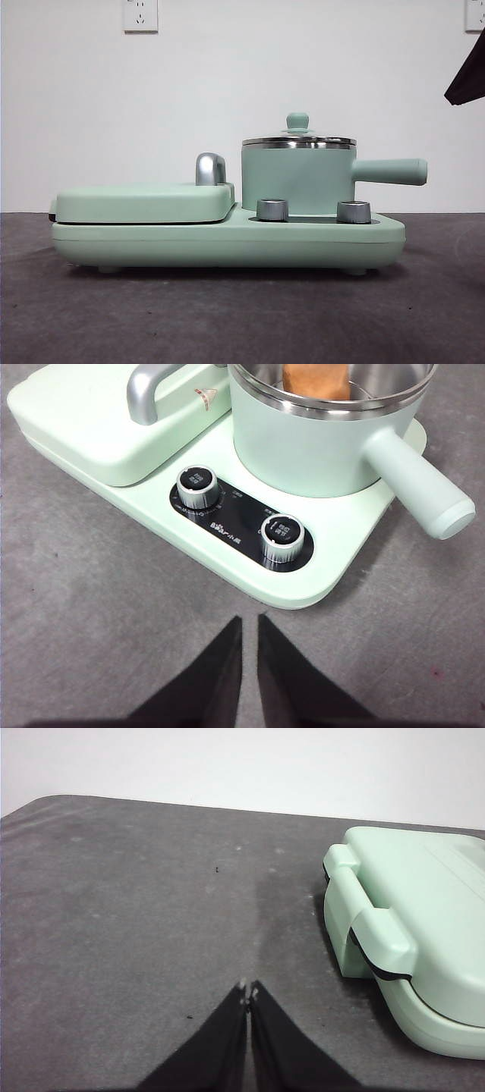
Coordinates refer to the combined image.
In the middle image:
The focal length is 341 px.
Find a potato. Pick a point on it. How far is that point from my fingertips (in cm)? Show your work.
Where the fingertips would meet: pixel (251, 626), depth: about 12.3 cm
Potato: pixel (316, 380), depth: about 25.8 cm
Forward = object depth - fingertip depth = 25.8 - 12.3 = 13.5 cm
Right of the fingertips: about 5.0 cm
Down from the fingertips: about -15.3 cm
Straight-line distance = sqrt(forward^2 + right^2 + down^2) = sqrt(13.5^2 + 5.0^2 + (-15.3)^2) = 21.0 cm
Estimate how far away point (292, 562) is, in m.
0.260
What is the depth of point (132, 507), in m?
0.293
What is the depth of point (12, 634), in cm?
28.6
